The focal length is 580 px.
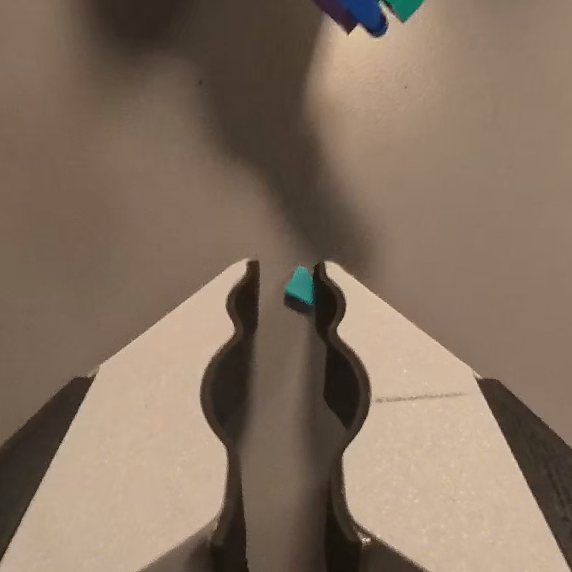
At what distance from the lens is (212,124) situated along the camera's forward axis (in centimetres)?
16.9

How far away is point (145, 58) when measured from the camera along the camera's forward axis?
0.175 metres

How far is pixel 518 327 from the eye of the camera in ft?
0.497

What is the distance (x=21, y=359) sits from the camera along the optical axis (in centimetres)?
15.1

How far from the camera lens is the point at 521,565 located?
65 millimetres

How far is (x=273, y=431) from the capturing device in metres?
0.145
